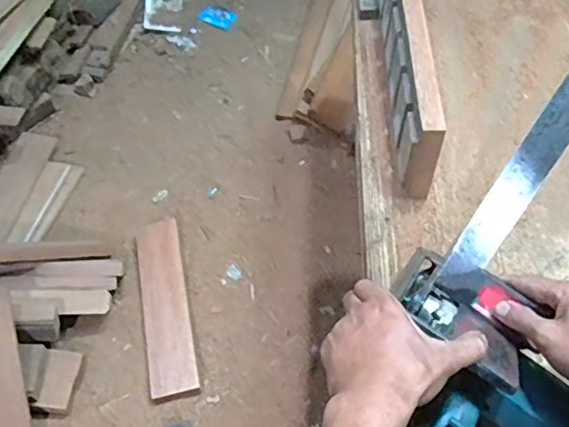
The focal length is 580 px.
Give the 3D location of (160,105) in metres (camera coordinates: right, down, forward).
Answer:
(-0.399, -0.347, 1.875)

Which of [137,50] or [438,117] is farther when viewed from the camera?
[137,50]

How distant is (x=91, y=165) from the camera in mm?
1753

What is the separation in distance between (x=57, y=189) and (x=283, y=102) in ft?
2.337

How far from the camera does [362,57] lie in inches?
40.17

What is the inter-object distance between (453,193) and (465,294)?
267 mm

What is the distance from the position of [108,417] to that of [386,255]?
2.718ft

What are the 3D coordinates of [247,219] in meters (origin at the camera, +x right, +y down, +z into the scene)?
(-0.098, 0.016, 1.559)

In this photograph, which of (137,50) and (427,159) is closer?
(427,159)

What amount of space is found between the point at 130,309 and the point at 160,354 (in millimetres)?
153

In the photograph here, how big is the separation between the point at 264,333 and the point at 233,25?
118.8cm

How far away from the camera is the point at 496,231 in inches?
22.85

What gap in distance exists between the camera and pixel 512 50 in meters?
1.000

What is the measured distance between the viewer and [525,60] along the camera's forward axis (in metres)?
0.988

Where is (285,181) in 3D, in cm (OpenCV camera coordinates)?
(0.3, -8.9, 161.5)

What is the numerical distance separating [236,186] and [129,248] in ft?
1.108

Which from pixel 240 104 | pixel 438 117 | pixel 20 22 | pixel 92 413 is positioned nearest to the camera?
pixel 438 117

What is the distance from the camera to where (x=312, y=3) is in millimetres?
2031

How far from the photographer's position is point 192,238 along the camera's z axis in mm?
1543

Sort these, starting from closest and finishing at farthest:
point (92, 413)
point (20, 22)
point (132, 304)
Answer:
point (92, 413)
point (132, 304)
point (20, 22)

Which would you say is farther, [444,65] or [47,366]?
[47,366]

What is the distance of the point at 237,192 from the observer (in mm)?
1619

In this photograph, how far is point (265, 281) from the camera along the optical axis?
145.2 centimetres
